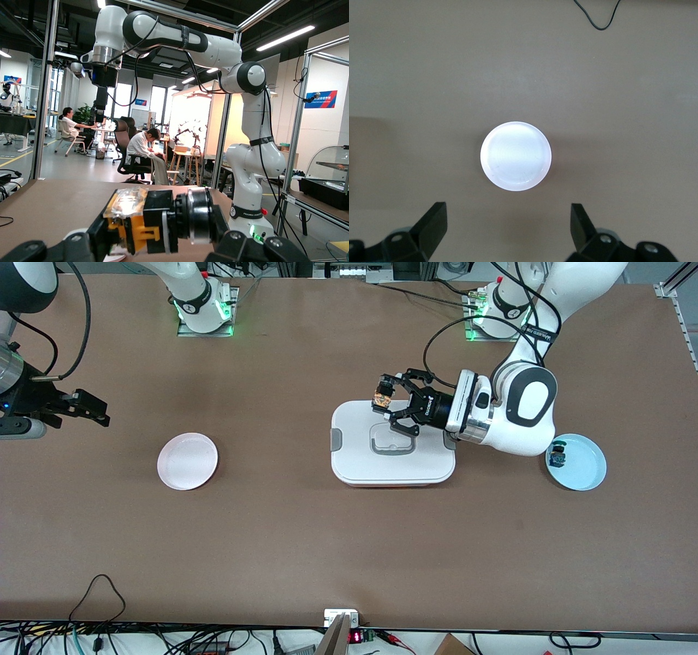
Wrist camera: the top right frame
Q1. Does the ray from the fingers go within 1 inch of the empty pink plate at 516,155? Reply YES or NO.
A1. NO

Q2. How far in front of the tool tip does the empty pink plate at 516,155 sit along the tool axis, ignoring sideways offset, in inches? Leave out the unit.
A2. 15.6

